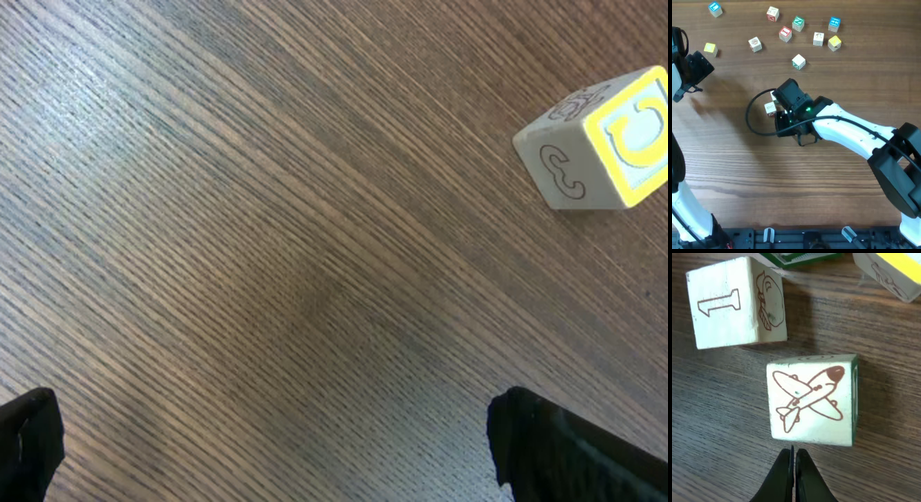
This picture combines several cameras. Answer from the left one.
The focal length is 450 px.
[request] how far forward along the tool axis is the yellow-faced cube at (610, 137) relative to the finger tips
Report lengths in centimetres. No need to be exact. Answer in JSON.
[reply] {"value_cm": 6}
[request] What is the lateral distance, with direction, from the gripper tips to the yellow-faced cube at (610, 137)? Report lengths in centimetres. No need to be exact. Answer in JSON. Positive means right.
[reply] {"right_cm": 9}
